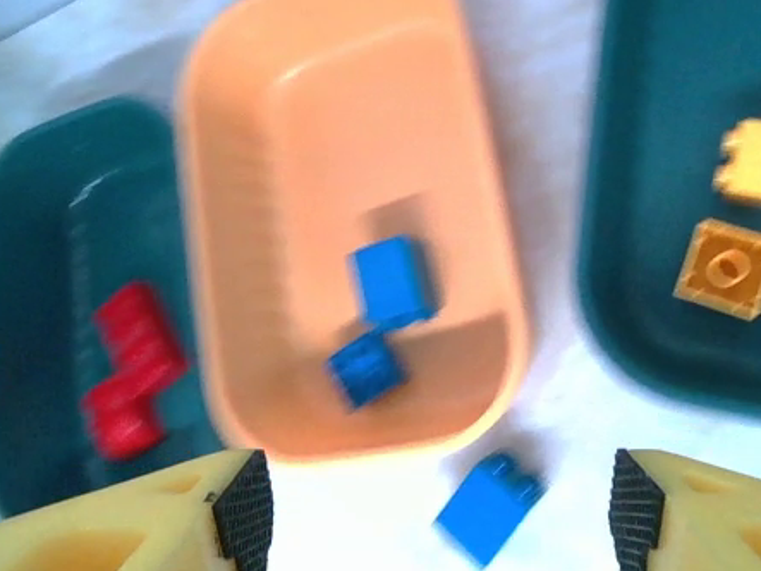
Project the centers of the blue brick seen at (366, 370) and the blue lego seen at (493, 499) onto the image's horizontal axis. Which end of the resulting interval, left or right, comes from the blue lego seen at (493, 499)?
a. right
b. left
Answer: a
If I exchange the positions of the blue lego seen at (493, 499) and the blue brick seen at (366, 370), which way does the blue brick seen at (366, 370) travel in this photo, left or right?
a. left
b. right
Answer: b
Sweeping a ruler's edge top-to-bottom across the picture, which object does it meet first, the blue brick seen at (366, 370) or the blue lego seen at (493, 499)?
a. the blue brick
b. the blue lego
Answer: a
